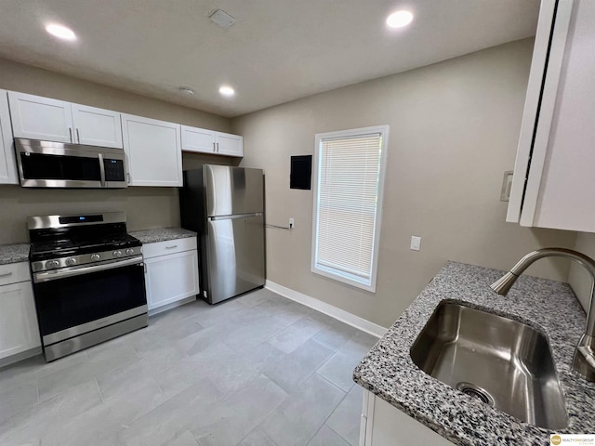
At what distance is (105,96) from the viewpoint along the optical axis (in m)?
2.59

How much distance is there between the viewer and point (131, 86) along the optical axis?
2588 millimetres

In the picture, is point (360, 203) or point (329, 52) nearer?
point (329, 52)

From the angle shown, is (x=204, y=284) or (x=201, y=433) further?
(x=204, y=284)

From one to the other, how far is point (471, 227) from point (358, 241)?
1.00 metres

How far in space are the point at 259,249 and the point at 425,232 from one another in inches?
84.9

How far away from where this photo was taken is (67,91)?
2379 millimetres

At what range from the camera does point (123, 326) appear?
2.40 metres

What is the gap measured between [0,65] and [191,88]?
4.94ft

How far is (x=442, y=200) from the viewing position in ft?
6.57

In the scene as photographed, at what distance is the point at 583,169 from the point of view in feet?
2.13

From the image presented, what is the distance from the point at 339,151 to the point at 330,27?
1.17 meters

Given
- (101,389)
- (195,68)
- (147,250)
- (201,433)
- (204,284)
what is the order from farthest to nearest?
(204,284) → (147,250) → (195,68) → (101,389) → (201,433)

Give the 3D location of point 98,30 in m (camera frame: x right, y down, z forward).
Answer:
(-1.35, -1.31, 1.62)

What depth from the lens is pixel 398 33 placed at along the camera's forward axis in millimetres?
1602

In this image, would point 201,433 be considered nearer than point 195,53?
Yes

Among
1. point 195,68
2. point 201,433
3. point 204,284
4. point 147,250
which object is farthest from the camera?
point 204,284

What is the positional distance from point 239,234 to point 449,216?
7.75 ft

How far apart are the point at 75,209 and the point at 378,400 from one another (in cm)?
324

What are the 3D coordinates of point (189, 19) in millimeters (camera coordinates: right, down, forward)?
(-681, -1282, 1507)

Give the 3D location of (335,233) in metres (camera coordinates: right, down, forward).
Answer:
(0.43, 0.12, 2.75)

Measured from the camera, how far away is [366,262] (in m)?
2.53

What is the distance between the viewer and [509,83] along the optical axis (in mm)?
1662
